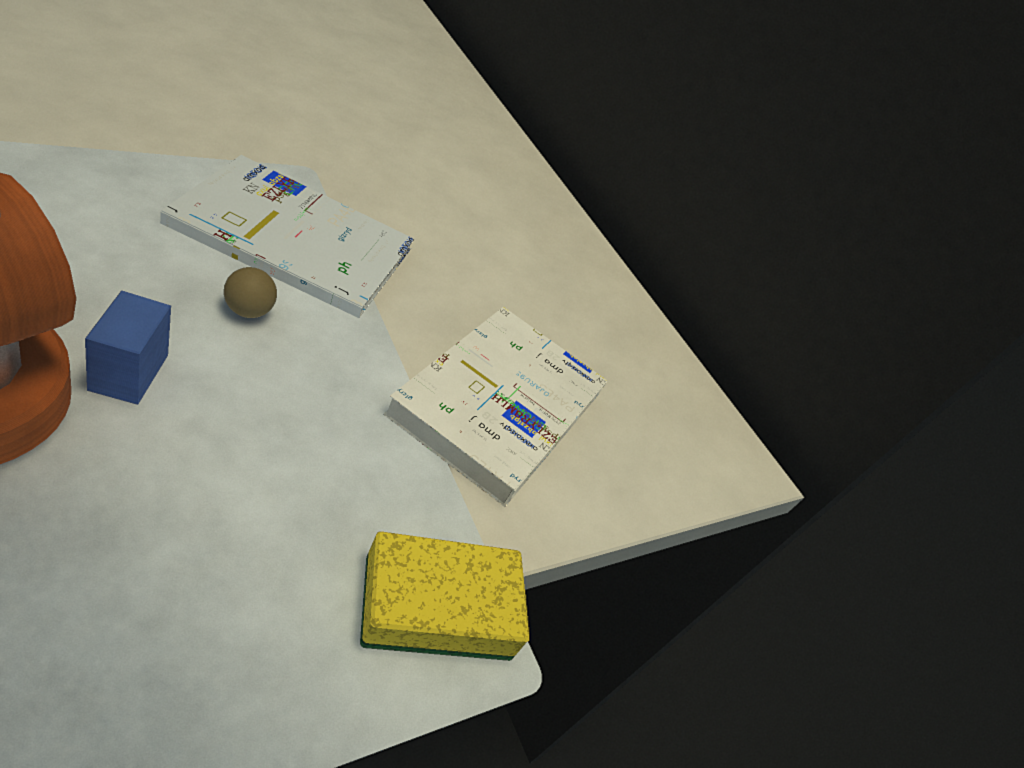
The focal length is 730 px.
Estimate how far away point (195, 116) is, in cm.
74.5
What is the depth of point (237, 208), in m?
0.647
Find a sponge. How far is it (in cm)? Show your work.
Position in the image: (443, 598)
Edges: (364, 589), (525, 603)
Span in pixels = √((525 - 364)² + (603 - 589)²) = 162 px
Actual span ≈ 10.0 cm
Distance from the camera = focal length × actual span / span in pixels = 730 × 10.0 / 162 = 45.1 cm
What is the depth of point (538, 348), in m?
0.652
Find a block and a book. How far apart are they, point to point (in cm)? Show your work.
Block: pixel (127, 347), depth ≈ 45.5 cm
Book: pixel (290, 233), depth ≈ 65.0 cm
Gap in the image plane ≈ 12.0 cm
Depth gap = 65.0 - 45.5 = 19.5 cm
Straight-line distance = √(gap in the image plane² + depth gap²) = √(12.0² + 19.5²) = 22.9 cm
